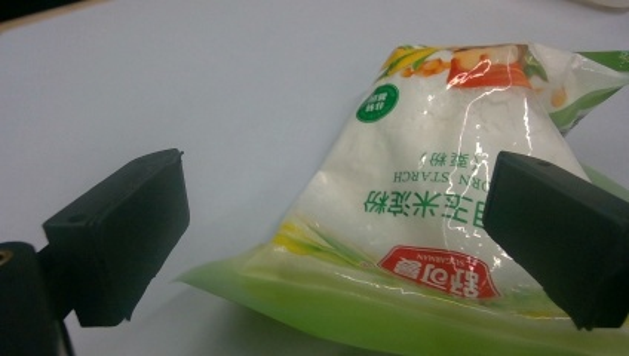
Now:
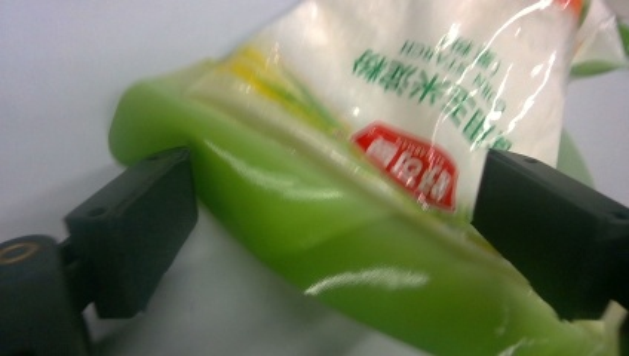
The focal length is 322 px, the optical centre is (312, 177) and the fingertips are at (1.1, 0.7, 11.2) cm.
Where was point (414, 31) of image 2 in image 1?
[397, 163]
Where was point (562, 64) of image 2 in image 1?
[541, 123]
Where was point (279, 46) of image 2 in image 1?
[303, 212]
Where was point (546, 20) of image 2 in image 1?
[500, 102]
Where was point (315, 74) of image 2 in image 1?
[335, 224]
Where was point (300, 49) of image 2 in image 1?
[320, 209]
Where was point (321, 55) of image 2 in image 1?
[336, 207]
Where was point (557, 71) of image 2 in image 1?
[538, 131]
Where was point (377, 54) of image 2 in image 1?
[379, 191]
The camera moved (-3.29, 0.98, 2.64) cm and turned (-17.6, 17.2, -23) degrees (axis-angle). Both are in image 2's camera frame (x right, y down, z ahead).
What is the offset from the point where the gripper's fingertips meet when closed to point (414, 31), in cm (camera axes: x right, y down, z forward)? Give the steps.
Match in image 1: (397, 163)
Lens distortion: small
Without the rotation = (397, 163) rotated by (17.6, -17.2, 23) degrees = (321, 80)
Parallax in x = 321 - 414 = -93 px
Pixels from centre = 321 - 312 = 9 px
Depth = (focal length * move right - pixels from centre * move ahead) / parallax = (322 * (-3.29) - 9 * 2.64) / (-93) = (-1059.38 - 23.76) / (-93) = -1083.14 / (-93) = 11.6 cm
Right of the camera = (x - centre x) * depth / focal length = (414 - 312) * 11.6 / 322 = 3.7 cm
Down from the camera = (y - centre y) * depth / focal length = (31 - 177) * 11.6 / 322 = -5.3 cm
Offset = (right, down, depth) - fingertips = (3.7, -5.3, 11.6) - (1.1, 0.7, 11.2) = (2.6, -6.0, 0.4) cm
Is that point where the fingertips would close? no
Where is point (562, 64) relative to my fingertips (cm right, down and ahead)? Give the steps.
Match in image 1: (541, 123)
Lens distortion: small
Without the rotation = (541, 123) rotated by (17.6, -17.2, 23) degrees = (448, 103)
Parallax in x = 448 - 562 = -114 px
Pixels from centre = 448 - 312 = 136 px
Depth = (focal length * move right - pixels from centre * move ahead) / parallax = (322 * (-3.29) - 136 * 2.64) / (-114) = (-1059.38 - 359.04) / (-114) = -1418.42 / (-114) = 12.4 cm
Right of the camera = (x - centre x) * depth / focal length = (562 - 312) * 12.4 / 322 = 9.6 cm
Down from the camera = (y - centre y) * depth / focal length = (64 - 177) * 12.4 / 322 = -4.4 cm
Offset = (right, down, depth) - fingertips = (9.6, -4.4, 12.4) - (1.1, 0.7, 11.2) = (8.5, -5.1, 1.2) cm
Is that point where the fingertips would close? no
